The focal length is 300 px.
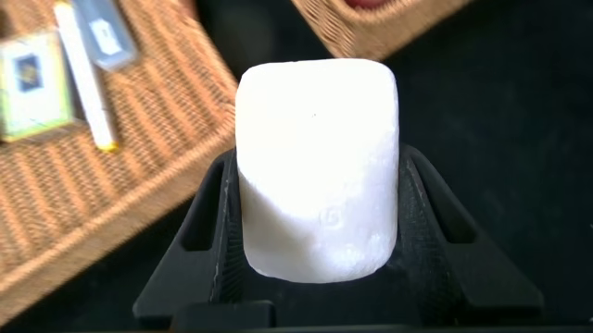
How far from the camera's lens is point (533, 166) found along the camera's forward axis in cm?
24.7

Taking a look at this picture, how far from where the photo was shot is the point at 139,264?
257 millimetres

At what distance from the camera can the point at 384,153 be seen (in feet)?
0.343

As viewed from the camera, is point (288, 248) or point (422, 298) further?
point (288, 248)

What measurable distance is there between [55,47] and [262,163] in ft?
0.921

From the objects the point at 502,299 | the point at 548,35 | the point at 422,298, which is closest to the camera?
the point at 502,299

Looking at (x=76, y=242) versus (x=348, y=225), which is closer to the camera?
(x=348, y=225)

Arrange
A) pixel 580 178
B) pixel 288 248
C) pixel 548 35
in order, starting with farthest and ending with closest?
pixel 548 35 > pixel 580 178 > pixel 288 248

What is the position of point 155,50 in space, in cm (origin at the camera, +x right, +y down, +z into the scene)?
(-12.9, -11.0, 28.3)

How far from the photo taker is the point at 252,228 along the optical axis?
0.113 meters

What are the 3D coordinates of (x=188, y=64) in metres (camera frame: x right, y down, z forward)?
(-0.095, -0.095, 0.279)

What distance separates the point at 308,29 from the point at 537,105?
0.214 meters

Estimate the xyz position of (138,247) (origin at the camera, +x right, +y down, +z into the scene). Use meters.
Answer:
(-0.133, 0.072, 0.260)

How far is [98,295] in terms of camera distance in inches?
10.04

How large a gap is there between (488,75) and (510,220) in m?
0.127

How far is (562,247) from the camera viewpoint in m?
0.235

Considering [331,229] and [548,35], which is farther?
[548,35]

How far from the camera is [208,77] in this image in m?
0.275

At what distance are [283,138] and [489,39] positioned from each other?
26.9cm

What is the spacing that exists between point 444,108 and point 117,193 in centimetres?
29.8

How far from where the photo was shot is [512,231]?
0.787ft

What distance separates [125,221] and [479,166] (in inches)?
11.27

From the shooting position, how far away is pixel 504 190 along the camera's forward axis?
246mm
